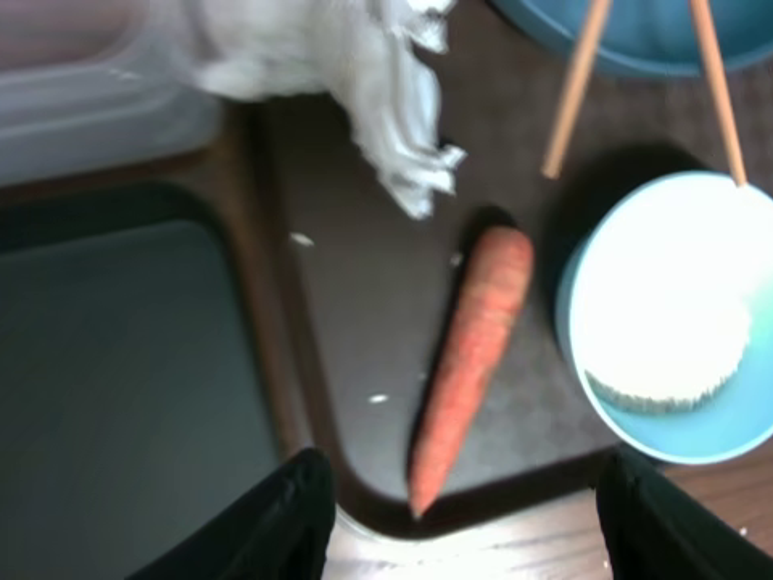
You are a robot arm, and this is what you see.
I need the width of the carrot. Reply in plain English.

Around 2.3cm across.

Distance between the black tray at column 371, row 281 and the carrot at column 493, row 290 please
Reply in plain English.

About 5.6cm.

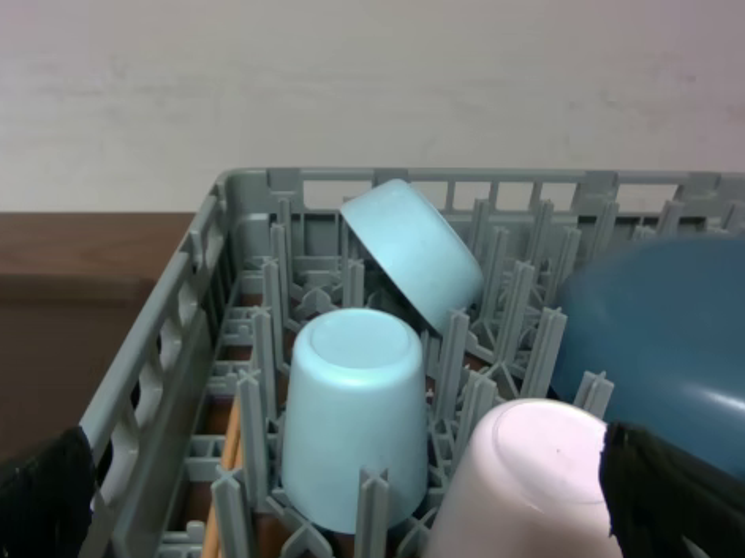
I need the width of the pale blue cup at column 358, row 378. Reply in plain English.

Around 6.1cm across.

